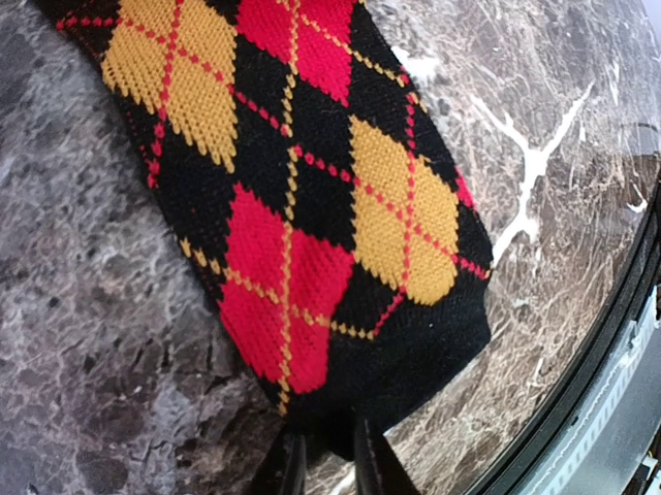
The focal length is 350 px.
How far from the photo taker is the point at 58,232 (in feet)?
0.22

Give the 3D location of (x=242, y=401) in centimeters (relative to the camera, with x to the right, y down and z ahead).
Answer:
(-2.1, 4.1, 8.8)

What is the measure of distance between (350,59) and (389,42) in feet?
0.07

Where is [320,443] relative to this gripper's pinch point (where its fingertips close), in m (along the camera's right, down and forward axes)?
(-0.003, 0.005, 0.003)

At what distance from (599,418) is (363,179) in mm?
267

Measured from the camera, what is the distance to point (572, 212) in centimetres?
14.3

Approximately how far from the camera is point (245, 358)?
0.271ft

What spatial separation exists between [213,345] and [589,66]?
24.0 centimetres

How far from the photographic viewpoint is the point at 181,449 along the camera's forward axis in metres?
0.08

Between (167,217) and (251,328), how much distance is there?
3.2 centimetres

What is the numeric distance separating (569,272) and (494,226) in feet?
0.23

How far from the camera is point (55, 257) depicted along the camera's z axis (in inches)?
2.64

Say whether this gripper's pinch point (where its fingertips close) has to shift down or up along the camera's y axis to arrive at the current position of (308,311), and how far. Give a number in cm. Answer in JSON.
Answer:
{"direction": "up", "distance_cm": 3.9}

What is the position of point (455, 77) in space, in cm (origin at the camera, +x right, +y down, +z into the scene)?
(4.7, -5.9, 10.7)

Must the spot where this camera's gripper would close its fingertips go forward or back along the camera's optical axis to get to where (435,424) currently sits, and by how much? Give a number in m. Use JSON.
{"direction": "forward", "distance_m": 0.025}

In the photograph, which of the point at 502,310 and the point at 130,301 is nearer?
the point at 130,301

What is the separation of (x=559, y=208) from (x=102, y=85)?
17.8cm

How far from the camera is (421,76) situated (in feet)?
0.33

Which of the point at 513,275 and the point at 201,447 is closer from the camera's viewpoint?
the point at 201,447

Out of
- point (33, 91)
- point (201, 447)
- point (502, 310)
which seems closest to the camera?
point (33, 91)

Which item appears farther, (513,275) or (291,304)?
(513,275)

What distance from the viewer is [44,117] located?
63mm

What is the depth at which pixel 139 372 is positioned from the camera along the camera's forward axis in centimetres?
7.7

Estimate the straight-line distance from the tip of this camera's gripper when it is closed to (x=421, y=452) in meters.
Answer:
0.05

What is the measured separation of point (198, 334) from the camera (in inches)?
3.25

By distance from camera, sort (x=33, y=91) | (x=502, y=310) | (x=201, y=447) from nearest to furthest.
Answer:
1. (x=33, y=91)
2. (x=201, y=447)
3. (x=502, y=310)

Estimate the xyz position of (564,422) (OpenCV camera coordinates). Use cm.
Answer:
(15.2, 10.9, 16.7)
